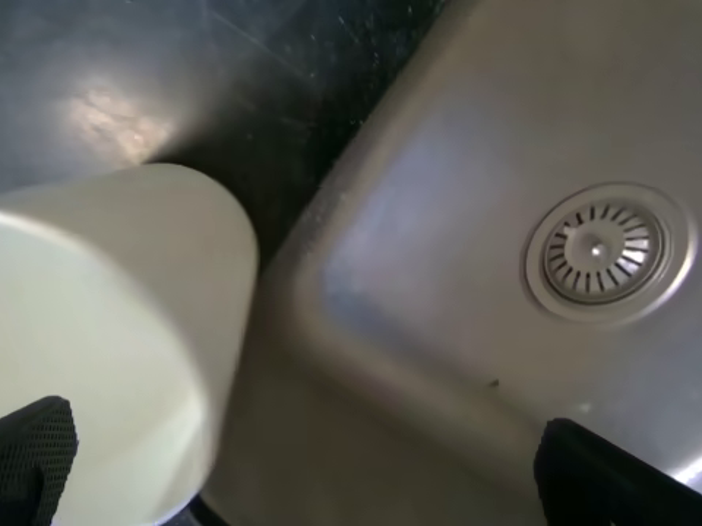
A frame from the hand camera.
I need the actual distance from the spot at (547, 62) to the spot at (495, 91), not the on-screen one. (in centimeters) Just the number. 1.6
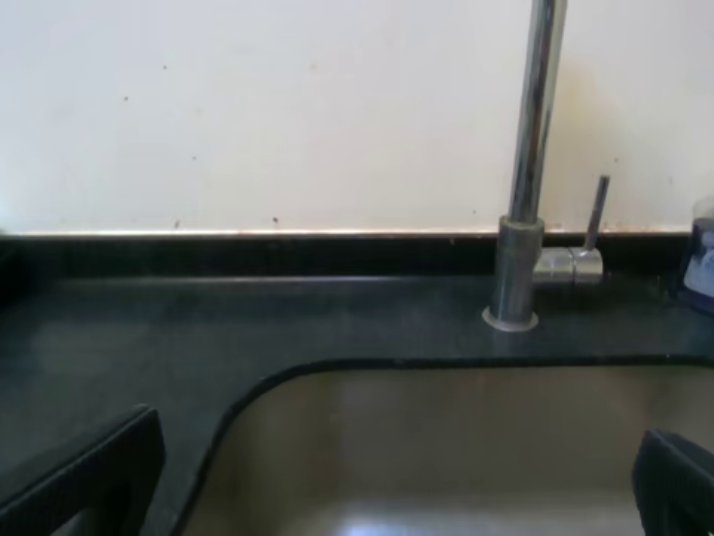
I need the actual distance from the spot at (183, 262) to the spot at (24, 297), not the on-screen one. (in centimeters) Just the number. 15.4
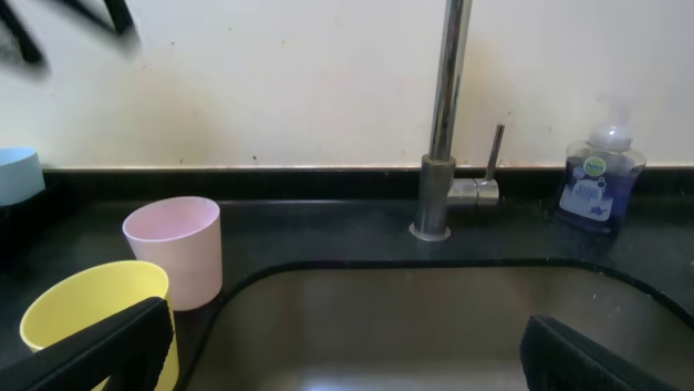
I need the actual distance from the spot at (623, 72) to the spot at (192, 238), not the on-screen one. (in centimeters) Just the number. 55.3
